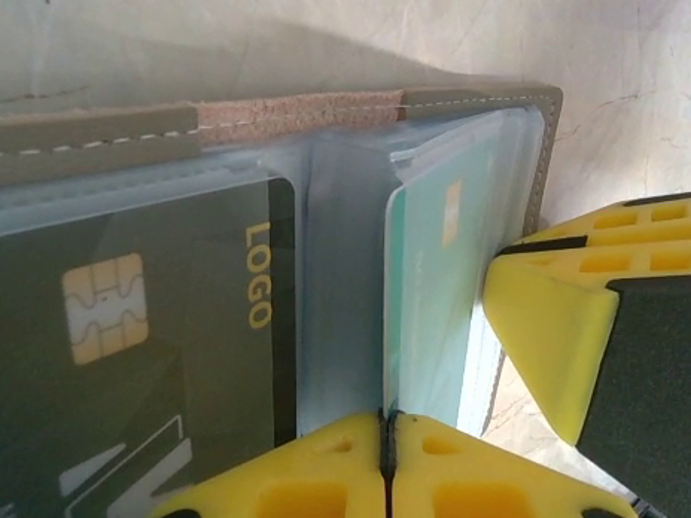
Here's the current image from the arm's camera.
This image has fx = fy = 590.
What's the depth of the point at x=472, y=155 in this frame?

Approximately 110 millimetres

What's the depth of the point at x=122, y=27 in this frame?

Approximately 70 millimetres

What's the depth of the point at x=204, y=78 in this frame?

Approximately 79 millimetres

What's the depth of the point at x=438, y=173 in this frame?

Approximately 97 millimetres

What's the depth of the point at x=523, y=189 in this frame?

Approximately 140 millimetres

